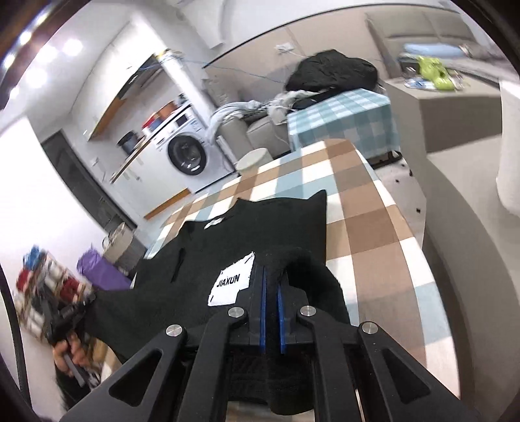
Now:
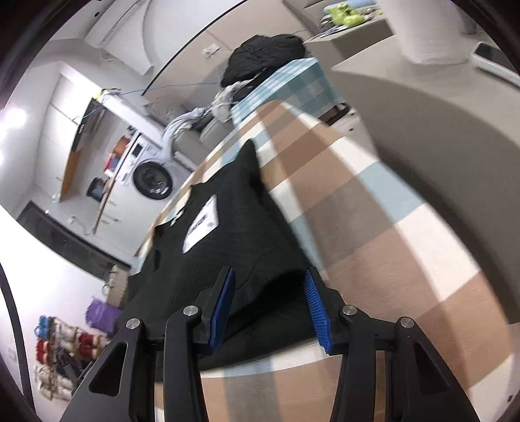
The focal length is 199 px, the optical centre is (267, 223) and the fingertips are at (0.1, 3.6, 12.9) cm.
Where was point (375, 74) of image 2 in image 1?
[464, 195]
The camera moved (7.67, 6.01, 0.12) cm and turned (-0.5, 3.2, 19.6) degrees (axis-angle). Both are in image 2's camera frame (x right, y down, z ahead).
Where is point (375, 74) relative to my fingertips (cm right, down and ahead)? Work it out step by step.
In image 1: (464, 195)
Lens distortion: too large to triangulate
Depth ≈ 14.3 cm
Right of the camera ≈ 11.5 cm
Down from the camera ≈ -15.9 cm
Offset = (right, down, depth) - fingertips = (11.5, -15.9, 14.3) - (0.1, 3.6, 12.9) = (11.4, -19.5, 1.4) cm
Is that point where the fingertips would close? no
